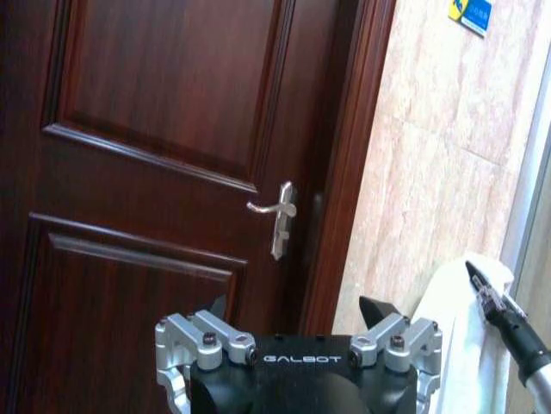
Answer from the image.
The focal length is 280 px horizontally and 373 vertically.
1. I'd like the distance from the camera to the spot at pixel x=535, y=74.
~76.0 cm.
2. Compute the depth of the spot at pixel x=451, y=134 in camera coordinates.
~70.2 cm.
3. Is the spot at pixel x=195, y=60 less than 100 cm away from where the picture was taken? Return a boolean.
True
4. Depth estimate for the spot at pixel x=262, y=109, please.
~66.1 cm.
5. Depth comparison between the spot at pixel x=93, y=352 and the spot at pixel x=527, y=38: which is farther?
The spot at pixel x=527, y=38.
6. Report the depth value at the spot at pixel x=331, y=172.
~62.6 cm.
